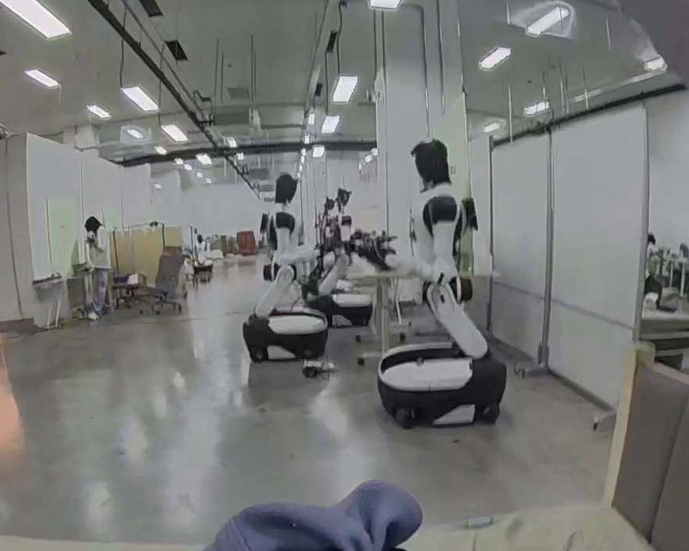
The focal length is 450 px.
Of the spot at pixel (536,20) and the spot at pixel (518,157), the camera is closer to the spot at pixel (518,157).
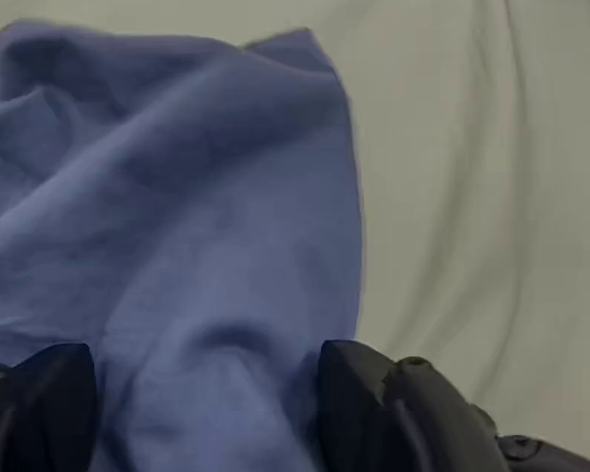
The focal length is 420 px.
Of the spot at pixel (514,13) and the spot at pixel (492,174), the camera is closer to the spot at pixel (492,174).
